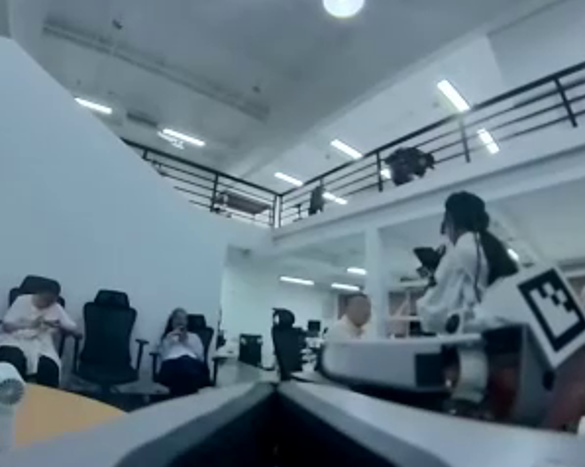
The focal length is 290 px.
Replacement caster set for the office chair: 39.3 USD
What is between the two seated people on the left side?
an empty black office chair
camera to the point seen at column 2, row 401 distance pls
0.27 m
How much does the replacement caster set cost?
39.3 USD
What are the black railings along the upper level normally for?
stopping people from falling
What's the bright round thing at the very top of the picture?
a ceiling light
